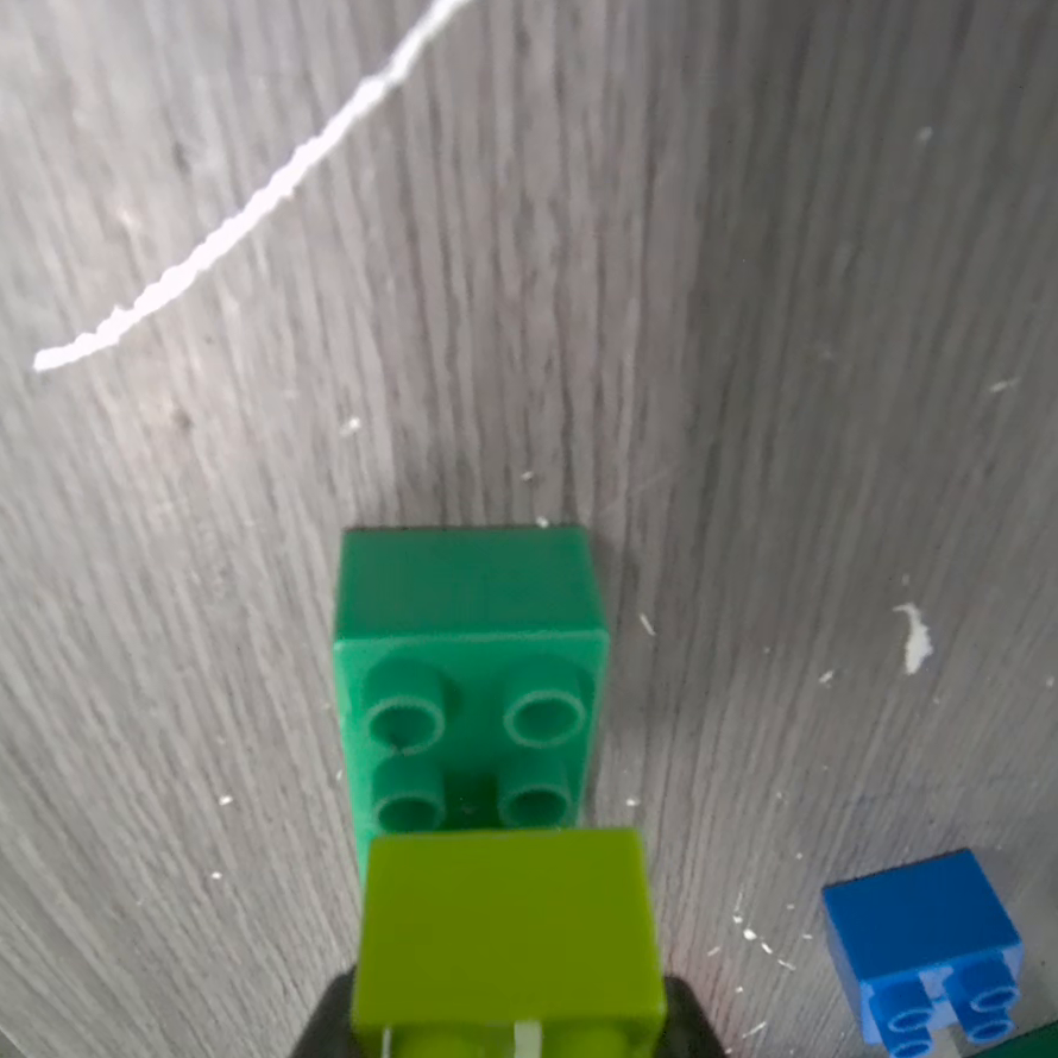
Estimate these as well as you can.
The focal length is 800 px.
If a person has spotted the blue brick at x=926, y=948, is looking leftward in the picture the right advice for finding the green brick at x=507, y=987?
Answer:
yes
If a strip of tape covers one side edge of the picture far enough to hide the blue brick at x=926, y=948 but not the green brick at x=507, y=987, which edge is it on: right or left?
Answer:
right
